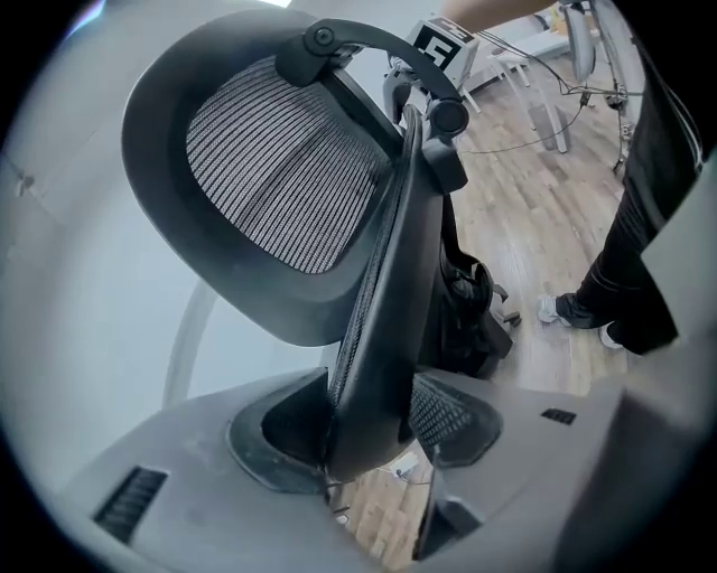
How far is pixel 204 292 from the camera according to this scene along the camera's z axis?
101.8 centimetres

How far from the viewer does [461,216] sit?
1226 mm

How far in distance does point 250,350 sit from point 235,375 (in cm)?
22.7

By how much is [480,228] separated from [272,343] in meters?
1.86

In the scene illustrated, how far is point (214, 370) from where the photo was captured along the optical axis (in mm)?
943

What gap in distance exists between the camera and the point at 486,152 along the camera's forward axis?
1165 millimetres

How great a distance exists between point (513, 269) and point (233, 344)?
6.456 ft

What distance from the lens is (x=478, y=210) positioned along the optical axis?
3.611ft

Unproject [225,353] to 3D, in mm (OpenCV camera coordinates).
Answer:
(-1026, 515, 1034)

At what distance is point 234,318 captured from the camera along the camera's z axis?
113.8cm

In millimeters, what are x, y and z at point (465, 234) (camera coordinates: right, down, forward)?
(795, -390, 1143)

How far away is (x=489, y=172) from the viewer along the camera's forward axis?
1.10 meters

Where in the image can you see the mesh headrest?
(269, 168)

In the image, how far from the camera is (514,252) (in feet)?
2.62

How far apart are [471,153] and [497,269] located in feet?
4.65
